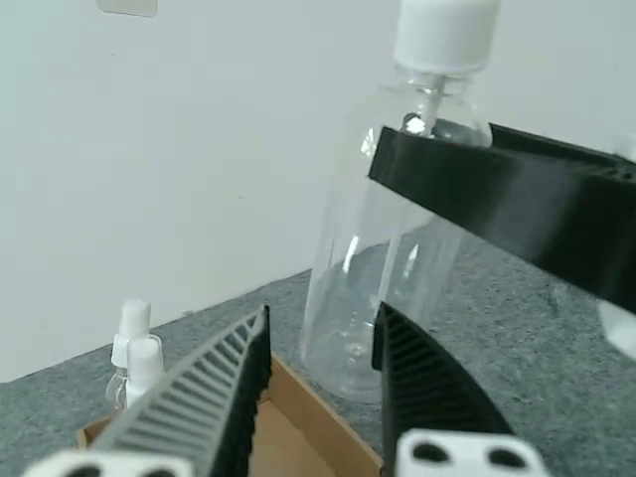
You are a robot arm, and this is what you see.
How far back from the lens is point x=169, y=164? Answer in centimeters. Roughly is fine. Tell me briefly.
Point x=169, y=164 has a depth from the camera of 50 cm.

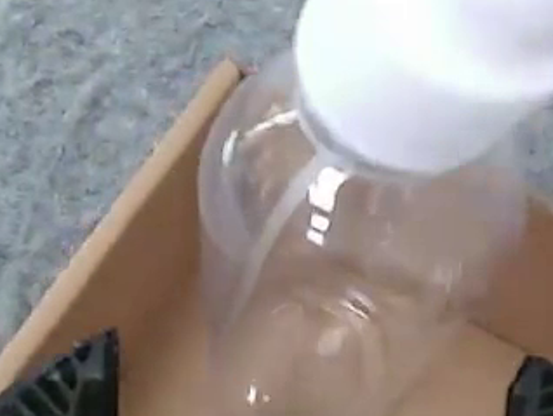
How far back from the lens is point x=65, y=65? Answer in centimeters. Roughly is fine. Tell me briefly.
Point x=65, y=65 has a depth from the camera of 22 cm.

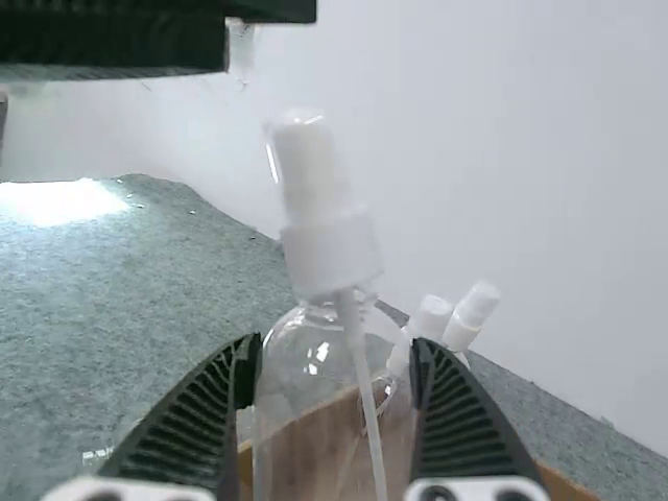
How far back from the lens is the bottle at x=312, y=365? Answer in centimeters. Roughly is fine. Tell me briefly.
The bottle at x=312, y=365 has a depth from the camera of 11 cm.

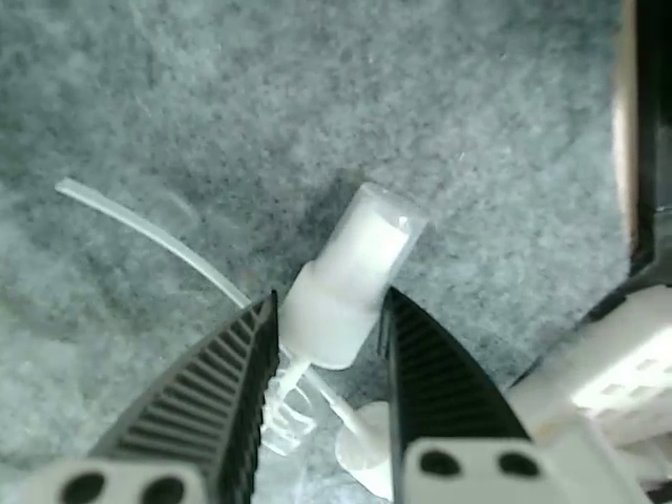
How far back from the lens is the thin tube at x=138, y=225? Answer in centimeters. Roughly is fine. Tell me briefly.
The thin tube at x=138, y=225 has a depth from the camera of 12 cm.

